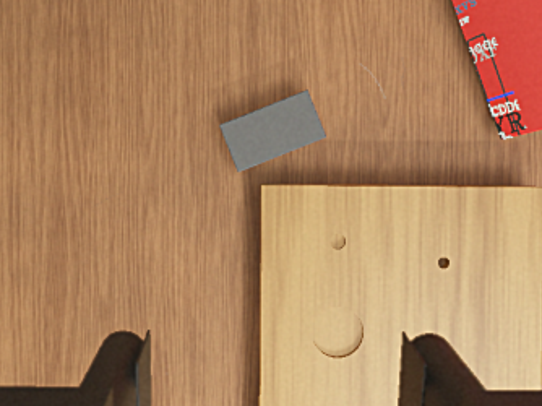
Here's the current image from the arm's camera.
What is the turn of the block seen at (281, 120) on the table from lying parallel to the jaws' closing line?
Roughly 22 degrees

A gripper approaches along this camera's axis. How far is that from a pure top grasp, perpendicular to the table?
Roughly 4 degrees

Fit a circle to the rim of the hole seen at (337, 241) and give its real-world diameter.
Roughly 1 cm

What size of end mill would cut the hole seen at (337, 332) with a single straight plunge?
Roughly 3 cm

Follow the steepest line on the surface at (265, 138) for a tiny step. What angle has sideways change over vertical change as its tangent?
Roughly 90 degrees

